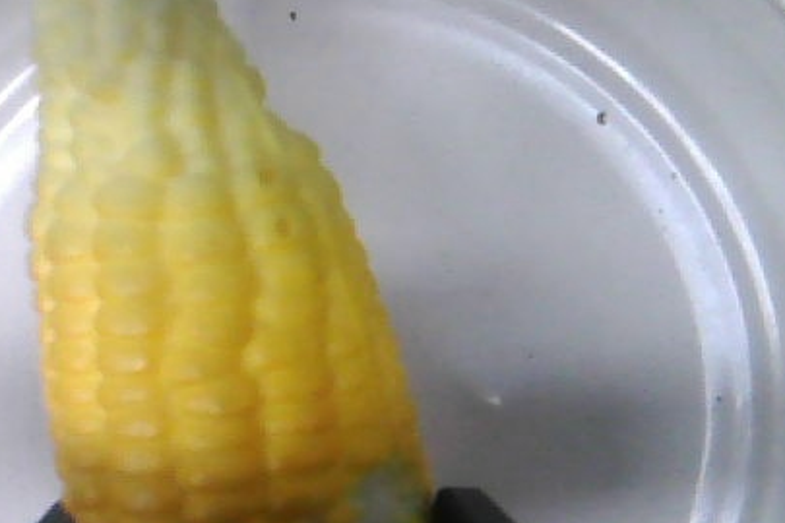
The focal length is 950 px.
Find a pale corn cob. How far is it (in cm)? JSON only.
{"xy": [233, 417], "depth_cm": 9.4}
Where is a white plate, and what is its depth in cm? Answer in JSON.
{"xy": [621, 169], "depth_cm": 15.5}
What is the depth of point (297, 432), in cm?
9.5
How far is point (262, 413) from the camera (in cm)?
9.4
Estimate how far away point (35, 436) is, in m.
0.166
